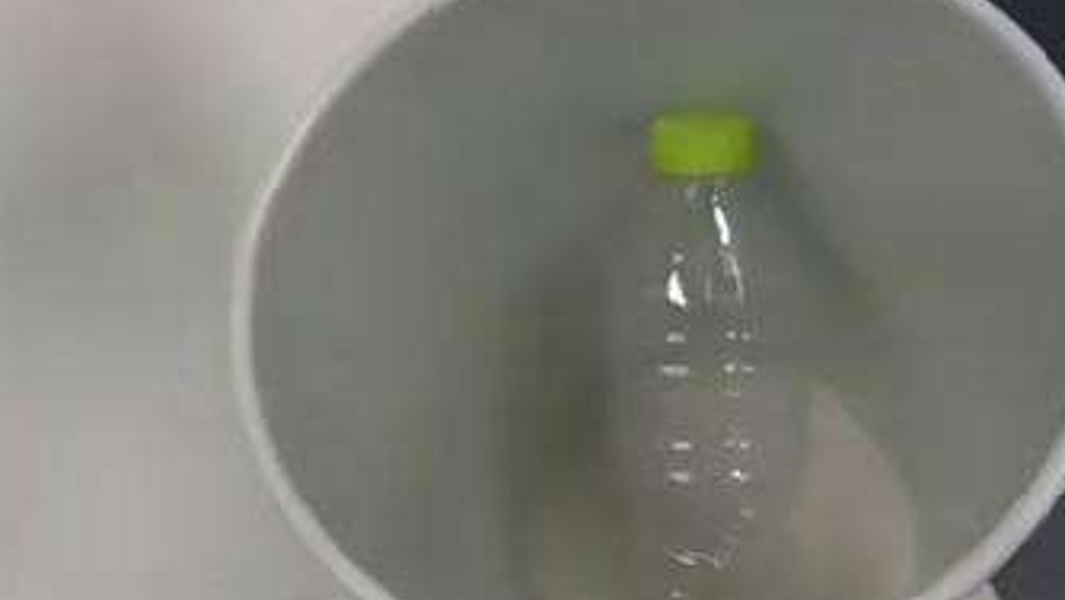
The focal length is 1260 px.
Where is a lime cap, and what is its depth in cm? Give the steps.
Position in the image: (680, 148)
Opposite edges: (652, 146), (754, 146)
Span in pixels = 754 - 652 = 102 px
Actual span ≈ 3.0 cm
Distance = focal length * actual span / span in pixels = 1260 * 3.0 / 102 = 37.1 cm
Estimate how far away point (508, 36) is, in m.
0.349
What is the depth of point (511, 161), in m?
0.387
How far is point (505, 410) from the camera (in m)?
0.458
